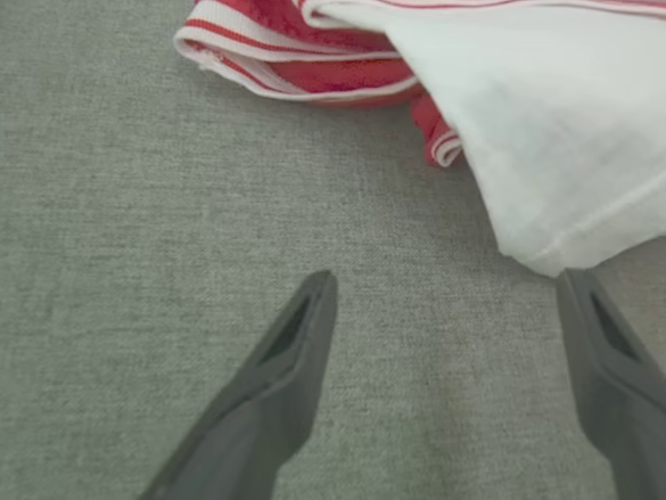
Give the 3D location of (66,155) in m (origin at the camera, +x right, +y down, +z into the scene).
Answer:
(-0.072, -0.026, 0.168)

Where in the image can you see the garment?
(600, 111)

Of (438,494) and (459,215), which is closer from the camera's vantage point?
(438,494)

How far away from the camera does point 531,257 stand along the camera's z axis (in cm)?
15.1

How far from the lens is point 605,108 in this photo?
0.14 meters

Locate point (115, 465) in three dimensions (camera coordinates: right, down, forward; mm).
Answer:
(-45, 46, 124)

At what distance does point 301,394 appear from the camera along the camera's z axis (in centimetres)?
8.8

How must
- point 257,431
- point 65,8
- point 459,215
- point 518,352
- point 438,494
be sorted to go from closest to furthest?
point 257,431
point 438,494
point 518,352
point 459,215
point 65,8

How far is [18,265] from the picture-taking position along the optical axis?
14.6cm

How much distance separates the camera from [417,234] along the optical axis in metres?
0.17

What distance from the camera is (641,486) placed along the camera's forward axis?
61mm

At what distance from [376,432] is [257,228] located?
0.215 ft

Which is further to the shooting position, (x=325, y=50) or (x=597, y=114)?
(x=325, y=50)

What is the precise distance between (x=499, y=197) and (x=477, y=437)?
0.06 metres

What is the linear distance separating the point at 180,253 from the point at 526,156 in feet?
0.31

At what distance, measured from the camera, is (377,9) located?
0.478 feet

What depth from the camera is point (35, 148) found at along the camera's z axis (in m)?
0.17

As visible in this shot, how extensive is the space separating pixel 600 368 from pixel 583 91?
9.2 cm
